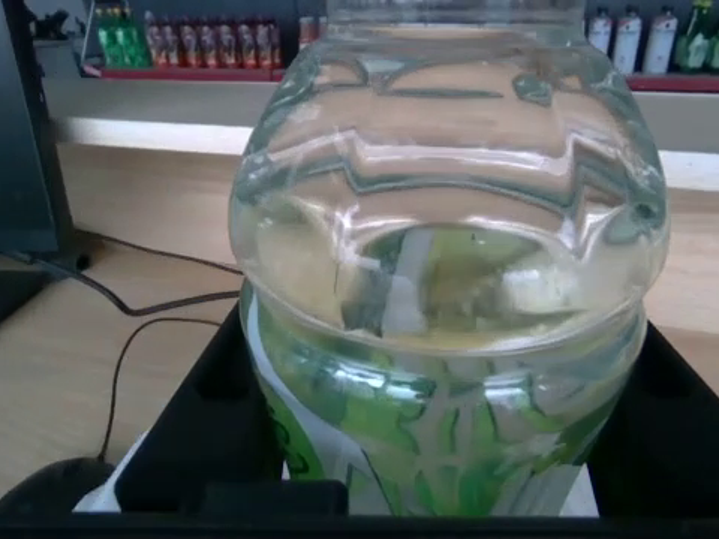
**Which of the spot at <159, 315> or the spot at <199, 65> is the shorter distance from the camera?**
spot at <159, 315>

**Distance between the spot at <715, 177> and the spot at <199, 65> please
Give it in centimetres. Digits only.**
150.5

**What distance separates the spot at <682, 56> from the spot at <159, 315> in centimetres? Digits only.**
153.6

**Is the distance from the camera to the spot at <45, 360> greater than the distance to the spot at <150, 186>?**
No

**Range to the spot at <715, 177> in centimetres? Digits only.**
22.0

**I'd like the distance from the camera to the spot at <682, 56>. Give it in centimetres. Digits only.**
131.6

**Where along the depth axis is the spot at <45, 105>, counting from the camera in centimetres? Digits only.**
31.5

